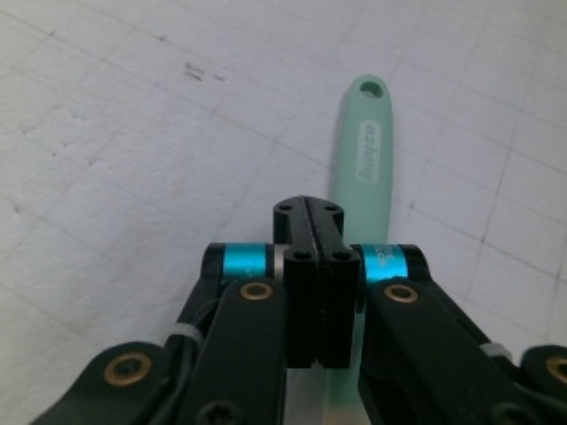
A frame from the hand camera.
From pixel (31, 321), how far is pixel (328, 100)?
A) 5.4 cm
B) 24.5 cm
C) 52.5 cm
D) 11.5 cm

D

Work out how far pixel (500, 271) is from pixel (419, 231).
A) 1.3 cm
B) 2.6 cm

B

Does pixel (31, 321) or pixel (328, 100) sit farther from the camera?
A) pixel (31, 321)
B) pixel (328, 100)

B

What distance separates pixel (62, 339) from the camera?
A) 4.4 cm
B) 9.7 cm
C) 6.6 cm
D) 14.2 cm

B

